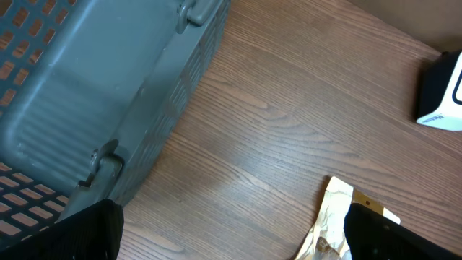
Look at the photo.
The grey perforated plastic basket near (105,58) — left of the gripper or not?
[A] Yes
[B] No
A
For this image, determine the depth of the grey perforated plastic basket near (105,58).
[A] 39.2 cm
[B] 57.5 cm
A
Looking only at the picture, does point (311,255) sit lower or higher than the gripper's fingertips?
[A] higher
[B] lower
B
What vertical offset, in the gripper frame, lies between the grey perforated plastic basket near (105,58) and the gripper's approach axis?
0.8 cm up
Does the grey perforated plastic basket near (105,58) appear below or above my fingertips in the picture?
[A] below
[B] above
B
